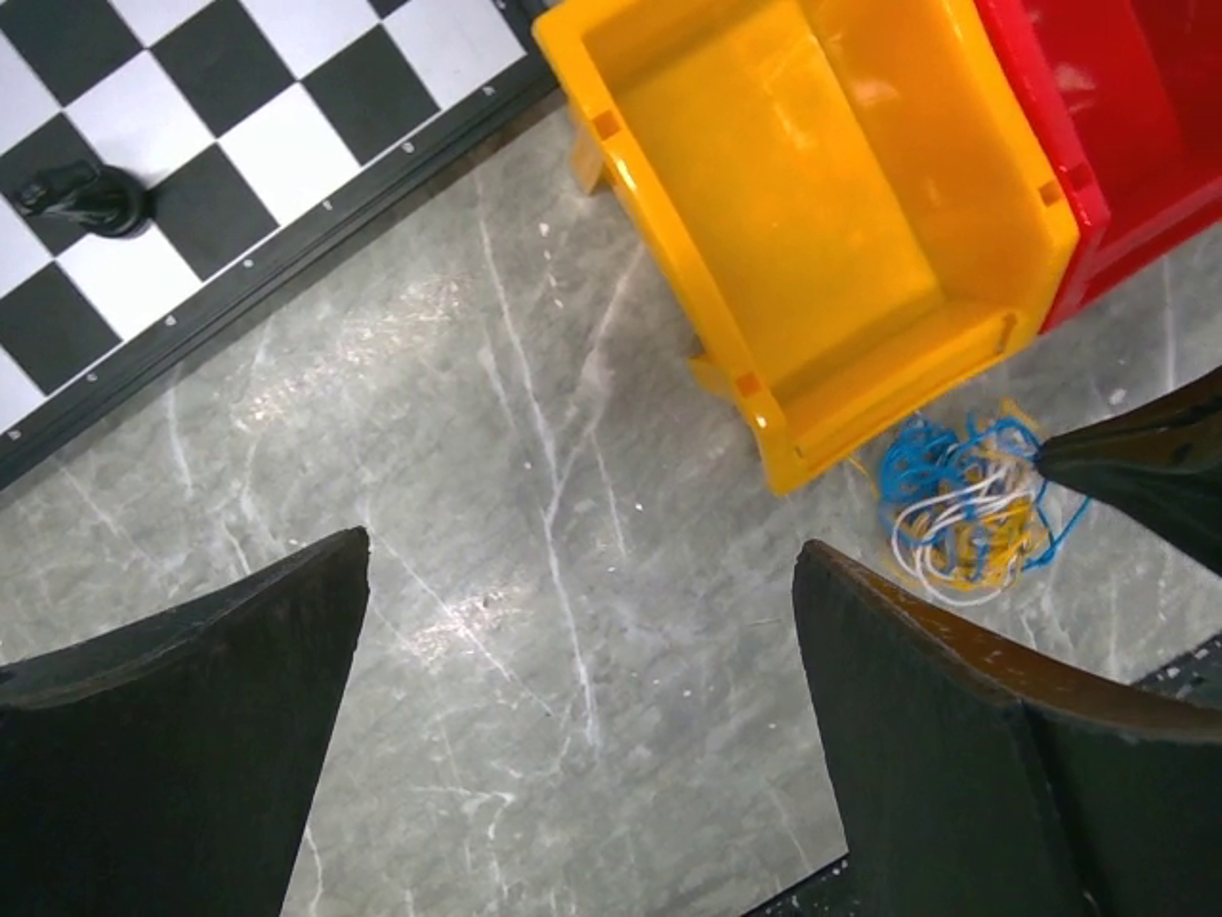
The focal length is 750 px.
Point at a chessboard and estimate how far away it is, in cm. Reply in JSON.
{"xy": [277, 123], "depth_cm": 26.2}
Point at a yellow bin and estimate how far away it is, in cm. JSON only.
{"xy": [829, 170], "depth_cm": 30.1}
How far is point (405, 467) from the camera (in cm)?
30.8
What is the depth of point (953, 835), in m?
0.079
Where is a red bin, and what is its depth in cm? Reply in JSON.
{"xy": [1114, 77], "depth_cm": 30.5}
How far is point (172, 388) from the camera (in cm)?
29.4
